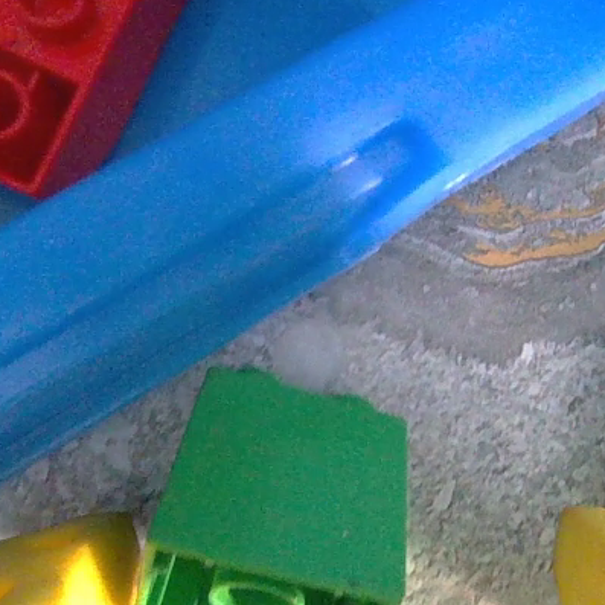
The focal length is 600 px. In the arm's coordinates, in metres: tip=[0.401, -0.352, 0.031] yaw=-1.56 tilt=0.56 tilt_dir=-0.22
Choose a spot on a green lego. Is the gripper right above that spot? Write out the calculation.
Green lego: at (275, 553)
Spot straight below the gripper: (343, 544)
Error right in the picture ≈ -0.011 m
Error up in the picture ≈ 0.004 m
Picture right, in the arm's axes = (cos(yaw), sin(yaw)) = (cos(-1.56), sin(-1.56)) = (0.011, -1.000)
Picture up, in the arm's axes = (-sin(yaw), cos(yaw)) = (1.000, 0.011)
Move = error right × picture right + error up × picture up = -0.011 × (0.011, -1.000) + 0.004 × (1.000, 0.011) = (0.004, 0.011) m
Goal = tip + move = (0.401, -0.352) + (0.004, 0.011) = (0.405, -0.341) m
Length of the move = √(0.004² + 0.011²) = 0.012 m
Lined up (within 0.02 m)? 0.012 < 0.02, so yes
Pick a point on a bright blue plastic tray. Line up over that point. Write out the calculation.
Bright blue plastic tray: at (332, 90)
Spot straight below the gripper: (343, 544)
Error right in the picture ≈ -0.006 m
Error up in the picture ≈ 0.049 m
Picture right, in the arm's axes = (cos(yaw), sin(yaw)) = (cos(-1.56), sin(-1.56)) = (0.011, -1.000)
Picture up, in the arm's axes = (-sin(yaw), cos(yaw)) = (1.000, 0.011)
Move = error right × picture right + error up × picture up = -0.006 × (0.011, -1.000) + 0.049 × (1.000, 0.011) = (0.049, 0.007) m
Goal = tip + move = (0.401, -0.352) + (0.049, 0.007) = (0.450, -0.345) m
Length of the move = √(0.049² + 0.007²) = 0.049 m
Lined up before moving (within 0.02 m)? 0.049 ≥ 0.02, so no
